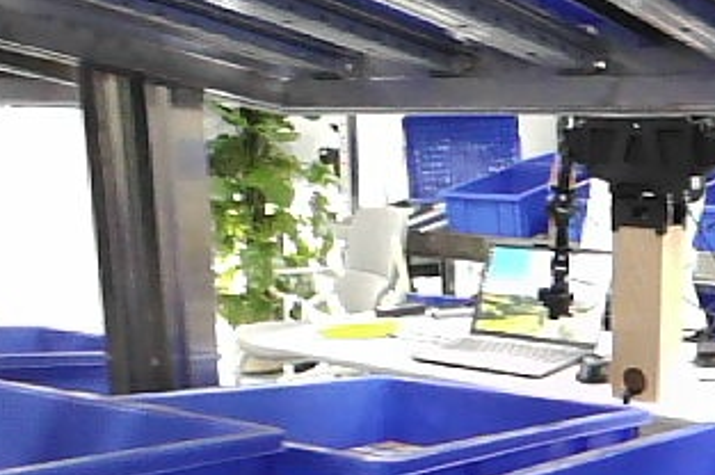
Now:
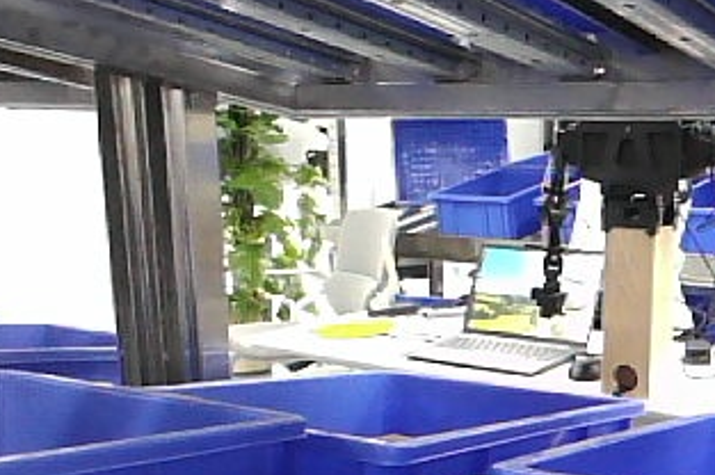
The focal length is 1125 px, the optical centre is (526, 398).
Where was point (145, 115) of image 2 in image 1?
[129, 112]
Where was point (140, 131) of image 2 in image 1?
[125, 128]
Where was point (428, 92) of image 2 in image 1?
[422, 87]
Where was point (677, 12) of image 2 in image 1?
[675, 1]
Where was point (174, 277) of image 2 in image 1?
[161, 278]
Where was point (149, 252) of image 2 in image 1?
[135, 252]
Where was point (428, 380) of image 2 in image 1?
[427, 385]
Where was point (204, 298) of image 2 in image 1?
[192, 299]
